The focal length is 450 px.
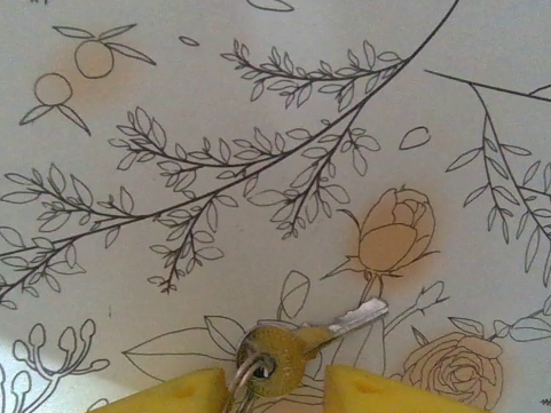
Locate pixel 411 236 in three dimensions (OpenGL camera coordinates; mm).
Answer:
(29, -6, -95)

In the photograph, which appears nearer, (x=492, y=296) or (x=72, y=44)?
(x=72, y=44)

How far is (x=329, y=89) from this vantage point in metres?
0.088

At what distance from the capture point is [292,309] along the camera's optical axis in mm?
93

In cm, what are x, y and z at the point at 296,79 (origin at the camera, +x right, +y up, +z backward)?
(0.4, 2.4, -8.6)

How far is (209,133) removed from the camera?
8.5cm

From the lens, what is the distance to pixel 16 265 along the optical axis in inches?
3.25

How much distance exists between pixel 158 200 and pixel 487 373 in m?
0.084

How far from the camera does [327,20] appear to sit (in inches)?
3.37

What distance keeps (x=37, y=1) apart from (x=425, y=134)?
76 millimetres

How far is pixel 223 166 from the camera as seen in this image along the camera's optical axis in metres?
0.086

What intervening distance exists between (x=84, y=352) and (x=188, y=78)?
57 mm

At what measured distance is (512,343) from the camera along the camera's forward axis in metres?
0.103

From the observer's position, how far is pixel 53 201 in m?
0.082
